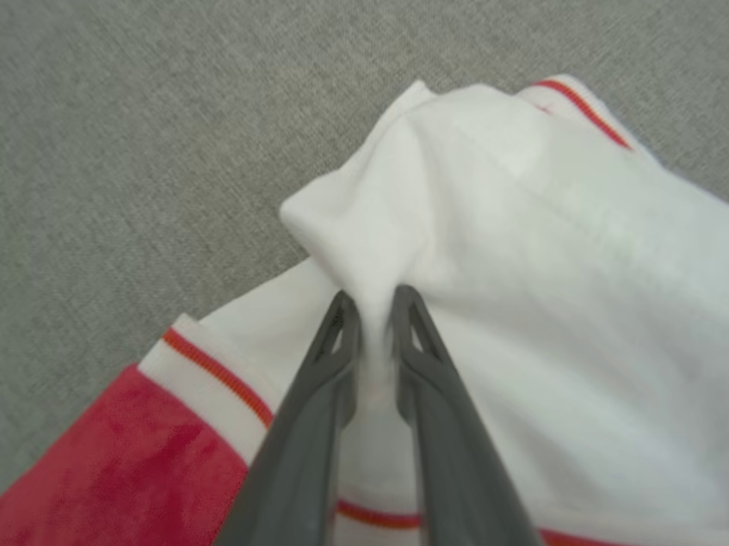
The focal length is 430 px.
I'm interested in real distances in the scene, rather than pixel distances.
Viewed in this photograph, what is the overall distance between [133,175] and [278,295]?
5.4 centimetres

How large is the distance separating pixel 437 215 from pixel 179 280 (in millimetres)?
71

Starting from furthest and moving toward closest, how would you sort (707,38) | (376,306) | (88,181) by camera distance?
1. (707,38)
2. (88,181)
3. (376,306)

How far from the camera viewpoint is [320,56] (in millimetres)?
123

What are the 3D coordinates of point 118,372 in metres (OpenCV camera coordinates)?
(-0.065, 0.027, 0.112)

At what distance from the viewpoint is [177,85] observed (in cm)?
12.0

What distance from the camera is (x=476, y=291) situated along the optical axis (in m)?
0.104

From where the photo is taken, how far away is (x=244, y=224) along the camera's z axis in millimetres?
115

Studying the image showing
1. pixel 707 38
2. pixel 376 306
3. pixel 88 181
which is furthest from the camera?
pixel 707 38

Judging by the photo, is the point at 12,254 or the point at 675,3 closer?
the point at 12,254

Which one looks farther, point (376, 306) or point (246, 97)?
point (246, 97)

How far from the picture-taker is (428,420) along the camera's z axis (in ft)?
0.220

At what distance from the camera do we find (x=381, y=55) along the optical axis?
125 millimetres

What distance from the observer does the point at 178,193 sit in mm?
116

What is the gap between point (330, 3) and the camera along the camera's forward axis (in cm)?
12.6

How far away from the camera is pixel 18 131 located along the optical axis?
11.8 cm

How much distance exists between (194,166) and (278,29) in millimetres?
49

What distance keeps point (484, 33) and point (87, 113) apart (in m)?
0.121

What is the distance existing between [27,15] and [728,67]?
22.6 centimetres

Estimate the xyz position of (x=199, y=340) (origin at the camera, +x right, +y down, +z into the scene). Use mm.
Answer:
(-44, 18, 111)

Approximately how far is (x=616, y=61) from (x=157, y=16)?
14.3 cm

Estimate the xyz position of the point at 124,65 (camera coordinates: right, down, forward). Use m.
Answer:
(-0.071, -0.061, 0.121)

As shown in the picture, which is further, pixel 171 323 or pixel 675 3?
pixel 675 3
